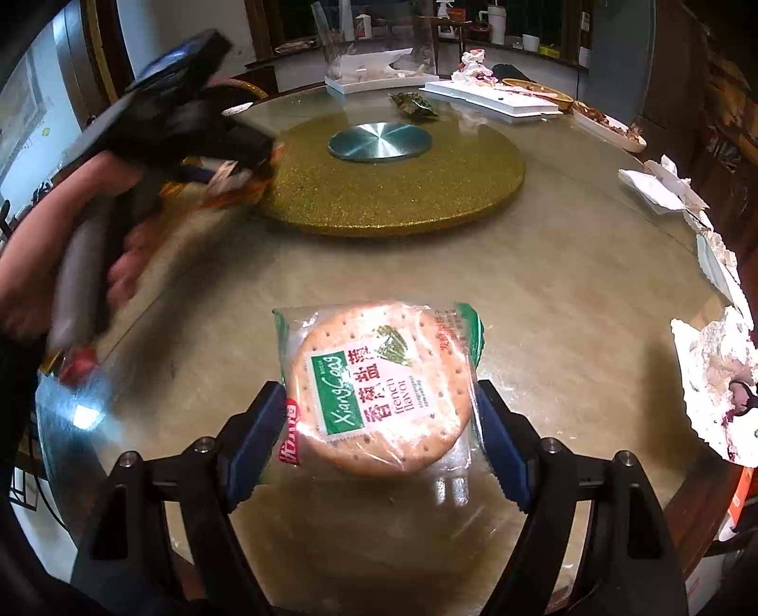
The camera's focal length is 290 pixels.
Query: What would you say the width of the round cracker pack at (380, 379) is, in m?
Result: 0.068
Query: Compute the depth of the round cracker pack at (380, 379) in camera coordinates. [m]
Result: 0.102
